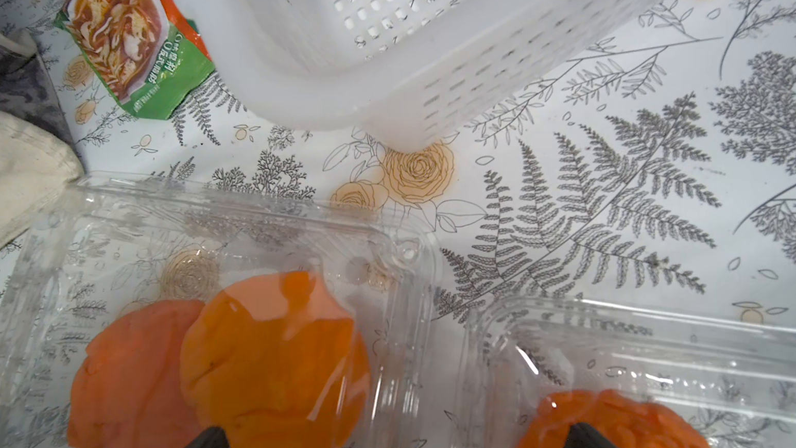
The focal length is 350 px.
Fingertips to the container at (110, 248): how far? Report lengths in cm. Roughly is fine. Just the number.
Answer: 22
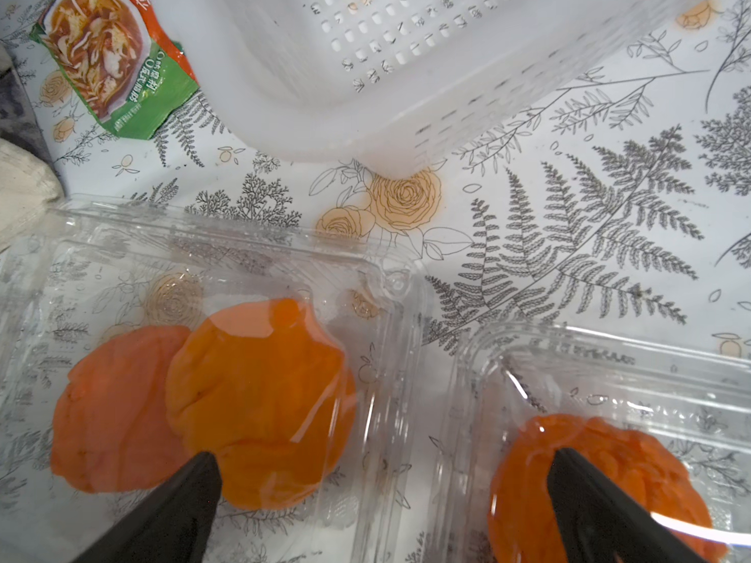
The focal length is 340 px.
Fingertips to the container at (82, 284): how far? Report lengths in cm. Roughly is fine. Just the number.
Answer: 22
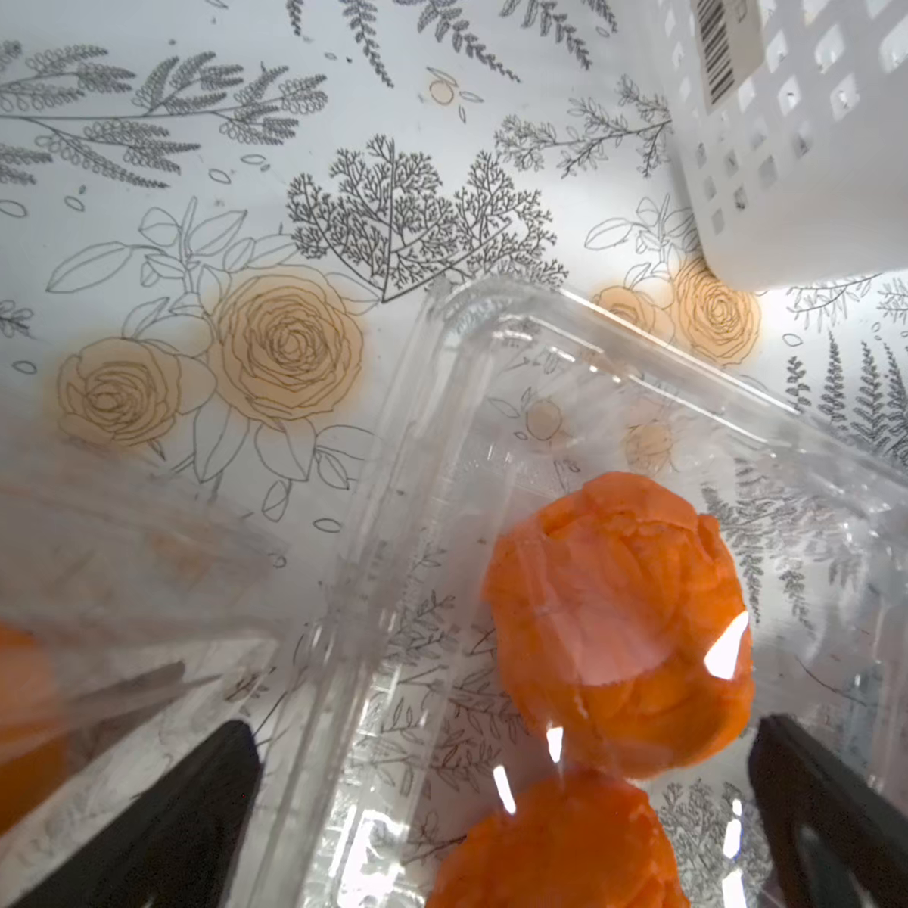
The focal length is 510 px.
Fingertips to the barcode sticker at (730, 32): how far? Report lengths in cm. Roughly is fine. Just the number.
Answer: 17
